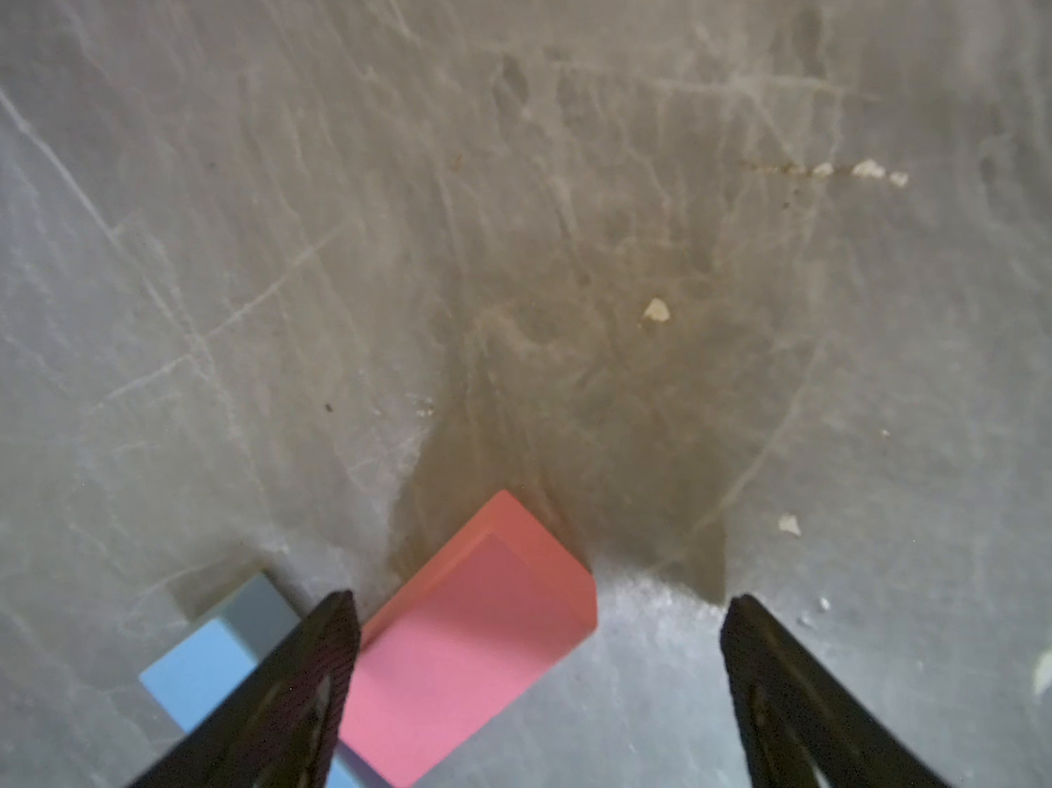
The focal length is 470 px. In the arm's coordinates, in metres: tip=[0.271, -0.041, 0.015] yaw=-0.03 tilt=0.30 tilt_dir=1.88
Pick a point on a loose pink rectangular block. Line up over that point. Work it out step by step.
Loose pink rectangular block: pixel (466, 647)
Going straight down, the gripper lands at: (530, 621)
Error right in the image ≈ -0.013 m
Error up in the image ≈ -0.004 m
Image right, in the arm's axes = (cos(yaw), sin(yaw)) = (cos(-0.03), sin(-0.03)) = (1.000, -0.030)
Image up, in the arm's axes = (-sin(yaw), cos(yaw)) = (0.030, 1.000)
Move = error right × image right + error up × image up = -0.013 × (1.000, -0.030) + (-0.004) × (0.030, 1.000) = (-0.013, -0.004) m
Target = tip + move = (0.271, -0.041) + (-0.013, -0.004) = (0.258, -0.045) m
Distance to move = √((-0.013)² + (-0.004)²) = 0.014 m
Already lined up (within 0.02 m)? 0.014 < 0.02, so yes
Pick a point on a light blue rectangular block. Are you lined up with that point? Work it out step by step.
Light blue rectangular block: pixel (203, 667)
Going straight down, the gripper lands at: (530, 621)
Error right in the image ≈ -0.072 m
Error up in the image ≈ -0.015 m
Image right, in the arm's axes = (cos(yaw), sin(yaw)) = (cos(-0.03), sin(-0.03)) = (1.000, -0.030)
Image up, in the arm's axes = (-sin(yaw), cos(yaw)) = (0.030, 1.000)
Move = error right × image right + error up × image up = -0.072 × (1.000, -0.030) + (-0.015) × (0.030, 1.000) = (-0.072, -0.013) m
Target = tip + move = (0.271, -0.041) + (-0.072, -0.013) = (0.199, -0.054) m
Distance to move = √((-0.072)² + (-0.013)²) = 0.073 m
Lined up (within 0.02 m)? 0.073 ≥ 0.02, so no
